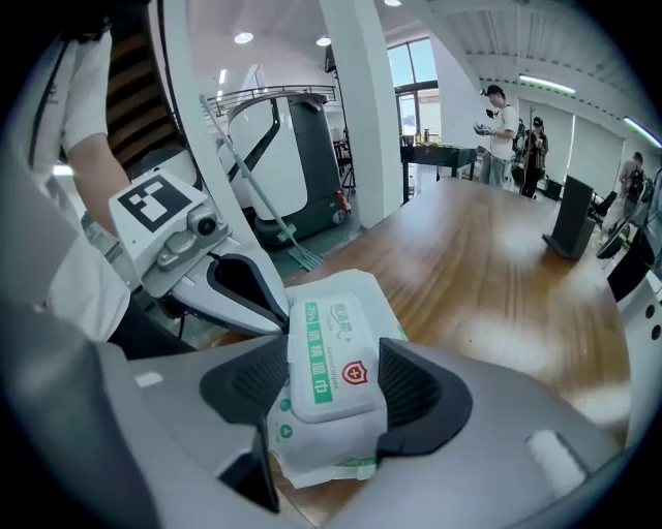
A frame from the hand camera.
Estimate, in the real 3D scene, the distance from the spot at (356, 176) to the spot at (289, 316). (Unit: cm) Roughly 109.8 centimetres in a straight line.
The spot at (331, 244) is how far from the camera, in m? That's 1.125 metres.
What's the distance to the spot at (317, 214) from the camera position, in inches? It's 45.7 inches away.
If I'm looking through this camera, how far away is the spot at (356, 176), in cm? That's 99.9 centimetres.
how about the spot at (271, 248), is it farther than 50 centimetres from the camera Yep.
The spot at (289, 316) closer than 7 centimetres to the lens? Nope.
